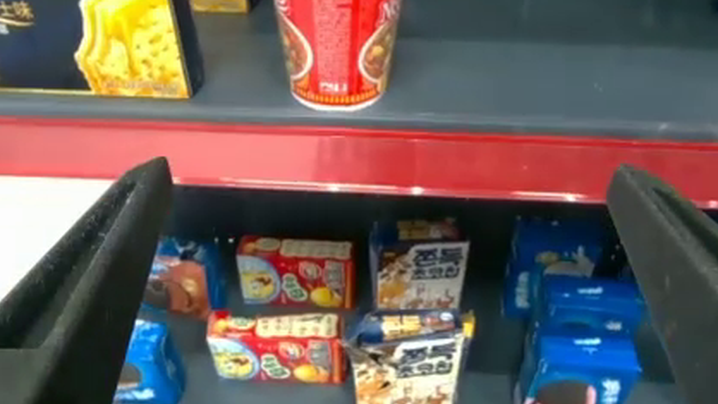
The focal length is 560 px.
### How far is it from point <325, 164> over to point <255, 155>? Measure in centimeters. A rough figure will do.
Best guess: 4 cm.

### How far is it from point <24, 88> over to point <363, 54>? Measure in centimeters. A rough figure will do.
Best guess: 22 cm.

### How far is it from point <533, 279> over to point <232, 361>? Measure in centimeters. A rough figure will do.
Best guess: 36 cm.

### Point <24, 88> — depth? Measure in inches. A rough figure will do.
It's roughly 14 in from the lens.

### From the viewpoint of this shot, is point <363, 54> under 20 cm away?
No.

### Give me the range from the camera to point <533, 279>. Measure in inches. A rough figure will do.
About 27 in.

